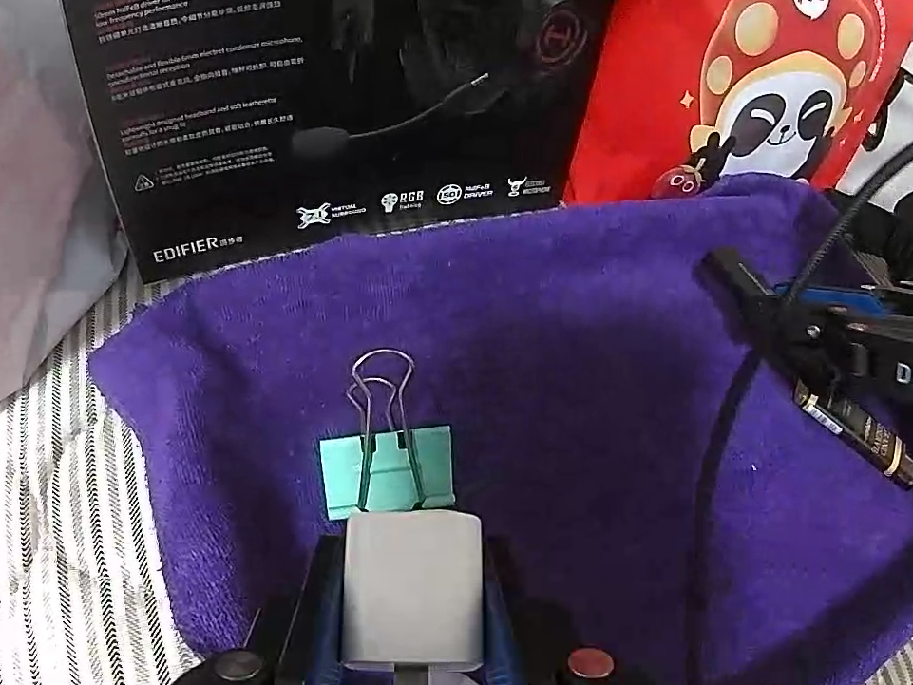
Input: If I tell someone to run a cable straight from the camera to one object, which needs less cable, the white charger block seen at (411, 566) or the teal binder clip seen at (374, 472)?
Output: the white charger block
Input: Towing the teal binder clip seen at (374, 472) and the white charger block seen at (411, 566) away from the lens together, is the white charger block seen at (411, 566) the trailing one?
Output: yes
